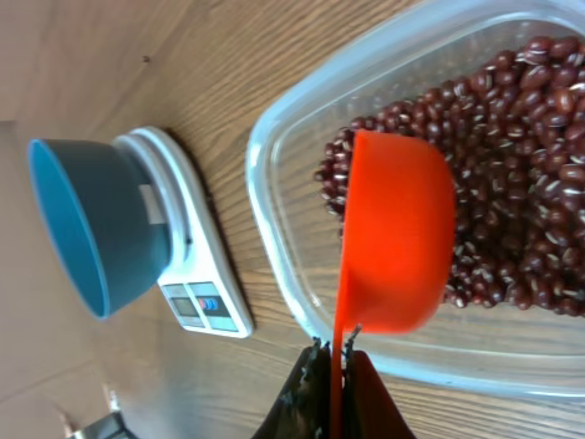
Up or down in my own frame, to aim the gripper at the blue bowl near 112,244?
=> Go down.
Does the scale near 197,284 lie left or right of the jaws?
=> Easy: left.
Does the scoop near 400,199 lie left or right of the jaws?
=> Easy: right.
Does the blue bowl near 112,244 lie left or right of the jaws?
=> Easy: left.
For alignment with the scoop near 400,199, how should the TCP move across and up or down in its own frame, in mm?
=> Go 14 mm to the right and 33 mm up.
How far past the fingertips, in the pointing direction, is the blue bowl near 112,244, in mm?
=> About 201 mm.
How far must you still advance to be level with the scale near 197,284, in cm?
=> Estimated 26.3 cm.
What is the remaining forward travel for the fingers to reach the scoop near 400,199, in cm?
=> 2.5 cm or so.
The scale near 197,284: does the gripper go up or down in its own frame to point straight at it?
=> For pointing at the scale near 197,284, the required vertical shift in the tool frame is down.
